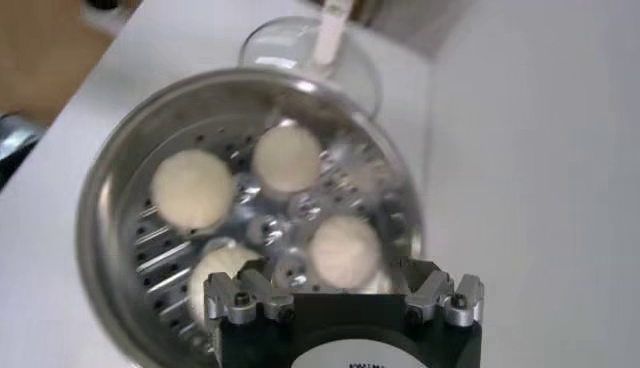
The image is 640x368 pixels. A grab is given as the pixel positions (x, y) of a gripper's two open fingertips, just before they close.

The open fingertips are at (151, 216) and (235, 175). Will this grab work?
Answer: Yes

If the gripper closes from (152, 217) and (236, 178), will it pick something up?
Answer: Yes

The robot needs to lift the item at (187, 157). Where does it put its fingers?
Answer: [[152, 214], [233, 175]]

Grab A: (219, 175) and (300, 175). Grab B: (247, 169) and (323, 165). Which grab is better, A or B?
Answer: B

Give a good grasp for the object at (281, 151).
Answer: [[251, 143], [321, 182]]

